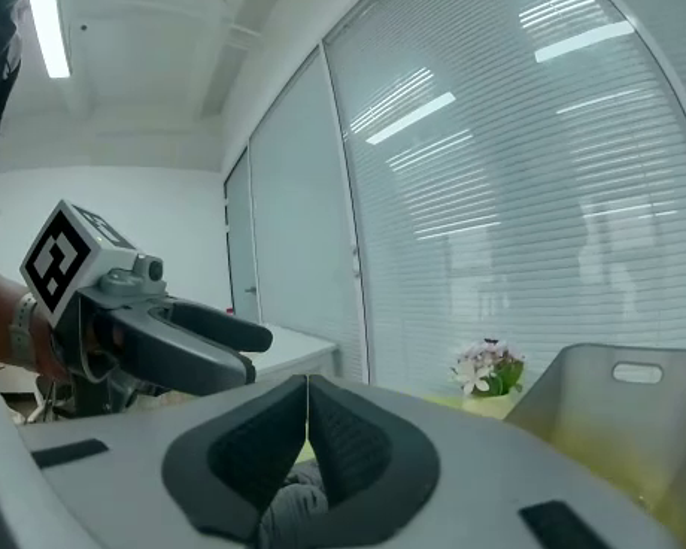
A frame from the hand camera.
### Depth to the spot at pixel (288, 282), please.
around 135.9 cm

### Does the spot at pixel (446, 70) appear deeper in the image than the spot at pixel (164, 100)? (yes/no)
no

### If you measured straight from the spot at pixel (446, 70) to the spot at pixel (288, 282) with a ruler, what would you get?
around 127.8 cm

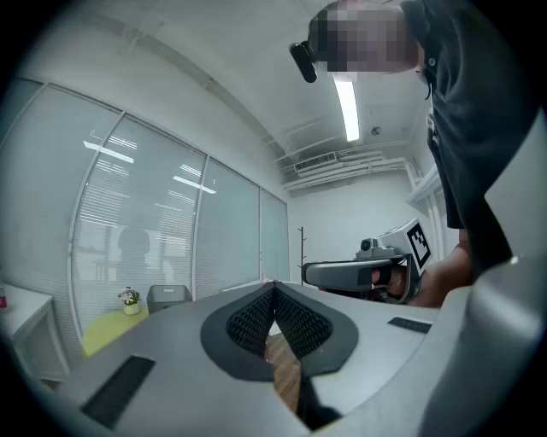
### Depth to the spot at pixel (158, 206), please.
around 95.2 cm

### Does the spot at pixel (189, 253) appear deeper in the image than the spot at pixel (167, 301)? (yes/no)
yes

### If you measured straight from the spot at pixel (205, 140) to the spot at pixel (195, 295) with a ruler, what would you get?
around 186.2 cm

